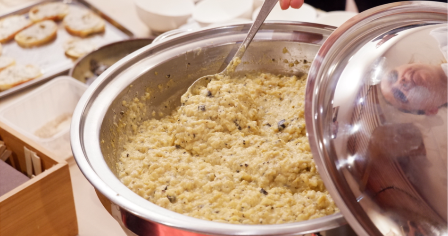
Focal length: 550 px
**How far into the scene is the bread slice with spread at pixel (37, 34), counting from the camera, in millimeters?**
1073 mm

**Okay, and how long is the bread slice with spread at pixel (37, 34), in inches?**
3.3 in

